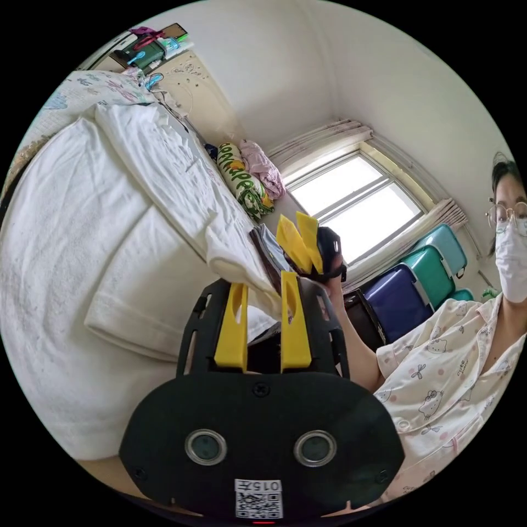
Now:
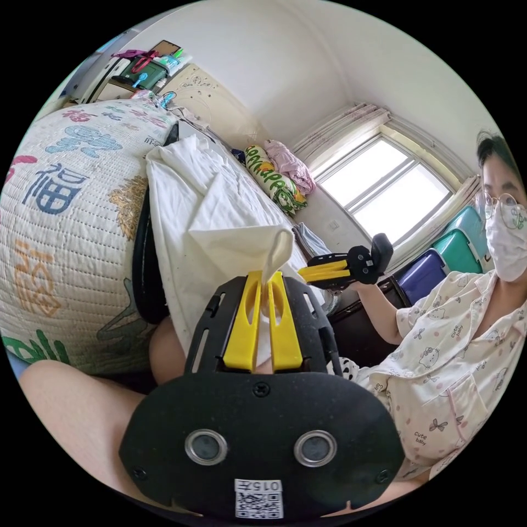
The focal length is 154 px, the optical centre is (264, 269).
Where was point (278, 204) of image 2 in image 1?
[243, 205]
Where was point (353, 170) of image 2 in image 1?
[325, 182]
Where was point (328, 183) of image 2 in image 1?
[298, 191]
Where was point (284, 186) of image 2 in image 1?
[252, 187]
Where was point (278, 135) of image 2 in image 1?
[255, 138]
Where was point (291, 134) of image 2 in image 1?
[269, 139]
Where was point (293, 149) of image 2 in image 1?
[268, 153]
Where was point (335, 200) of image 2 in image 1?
[303, 208]
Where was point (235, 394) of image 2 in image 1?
on the gripper
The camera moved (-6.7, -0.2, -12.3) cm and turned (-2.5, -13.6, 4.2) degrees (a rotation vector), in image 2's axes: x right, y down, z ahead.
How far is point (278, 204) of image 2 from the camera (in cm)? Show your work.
Same point in image 1: (243, 205)
Lens distortion: small
Without the rotation = (243, 205) rotated by (2.5, 13.6, -4.2) degrees = (275, 198)
Parallax in y = 198 - 204 = -6 px, too small to triangulate
Estimated depth ≈ 175.1 cm
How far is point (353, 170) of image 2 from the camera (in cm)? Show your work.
Same point in image 1: (325, 182)
Lens distortion: too large to triangulate
Estimated depth ≈ 193.0 cm
